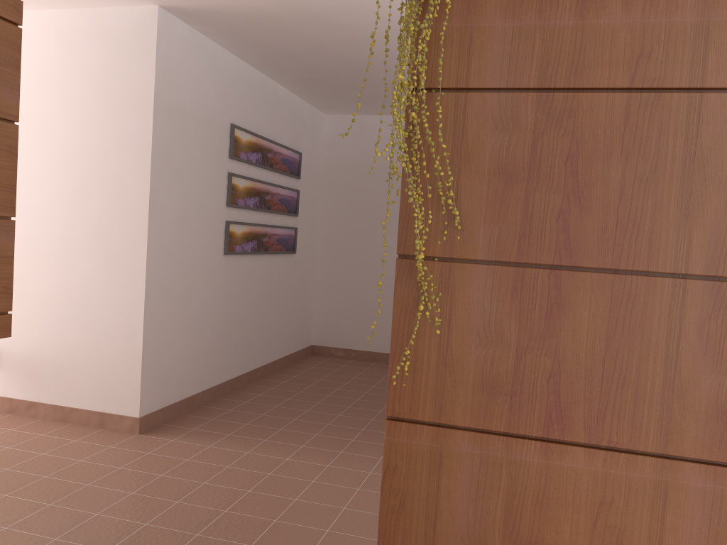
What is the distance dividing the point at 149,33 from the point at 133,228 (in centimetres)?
112

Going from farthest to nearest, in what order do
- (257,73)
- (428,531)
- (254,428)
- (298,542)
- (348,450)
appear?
(257,73) → (254,428) → (348,450) → (298,542) → (428,531)

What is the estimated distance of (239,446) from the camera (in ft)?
11.9

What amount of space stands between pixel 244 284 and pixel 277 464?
1.89 m

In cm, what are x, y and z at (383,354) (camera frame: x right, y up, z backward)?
(21, -84, -641)

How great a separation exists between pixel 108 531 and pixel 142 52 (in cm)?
258

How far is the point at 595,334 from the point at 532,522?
1.52ft

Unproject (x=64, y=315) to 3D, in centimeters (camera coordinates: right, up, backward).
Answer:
(-182, -26, -384)

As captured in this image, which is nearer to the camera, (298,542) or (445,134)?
(445,134)

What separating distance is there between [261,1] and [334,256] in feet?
11.0

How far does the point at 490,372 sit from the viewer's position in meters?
1.48

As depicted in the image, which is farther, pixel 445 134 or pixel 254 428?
pixel 254 428

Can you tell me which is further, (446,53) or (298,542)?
(298,542)

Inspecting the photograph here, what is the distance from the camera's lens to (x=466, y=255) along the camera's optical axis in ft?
4.88

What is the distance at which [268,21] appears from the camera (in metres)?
3.76

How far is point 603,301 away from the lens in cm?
141

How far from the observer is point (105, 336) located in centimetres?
377

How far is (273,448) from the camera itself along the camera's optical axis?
363 cm

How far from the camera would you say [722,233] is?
4.41 feet

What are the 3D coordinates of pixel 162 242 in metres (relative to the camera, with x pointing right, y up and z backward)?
(-1.22, 0.18, -3.82)

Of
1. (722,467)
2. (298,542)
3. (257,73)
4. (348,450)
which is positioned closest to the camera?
(722,467)

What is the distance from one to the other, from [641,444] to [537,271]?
1.46 feet

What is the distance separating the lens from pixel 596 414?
1423mm
